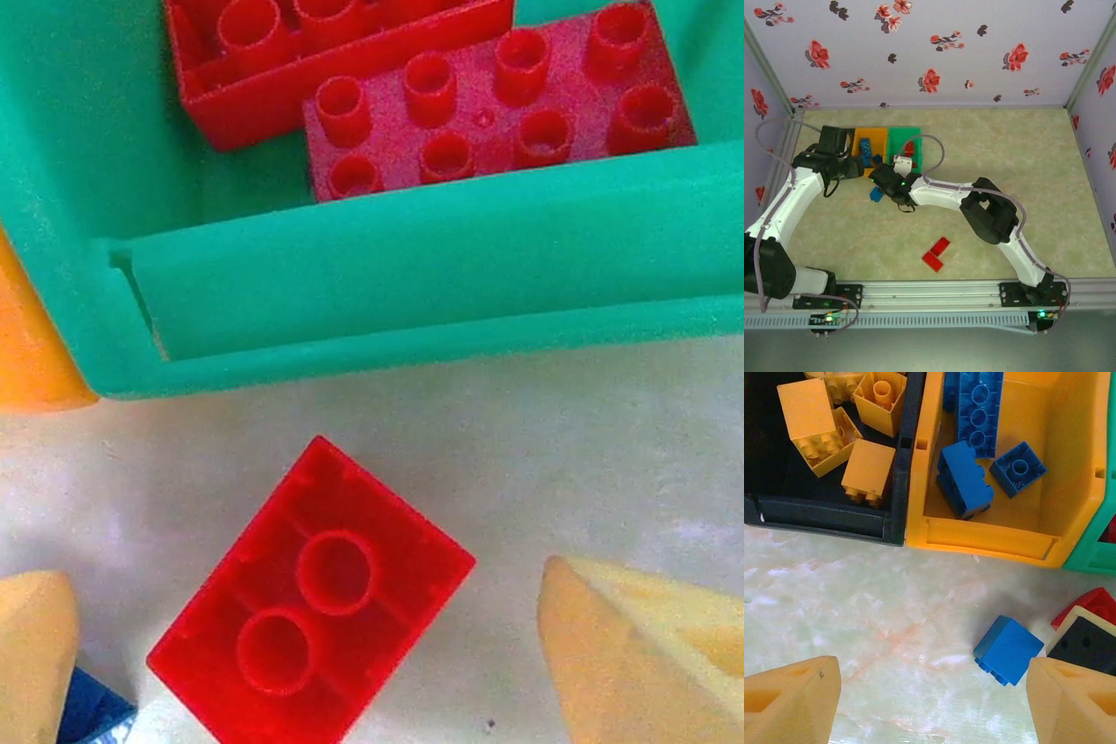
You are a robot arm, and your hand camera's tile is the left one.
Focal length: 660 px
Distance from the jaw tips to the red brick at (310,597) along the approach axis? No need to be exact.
roughly 1 cm

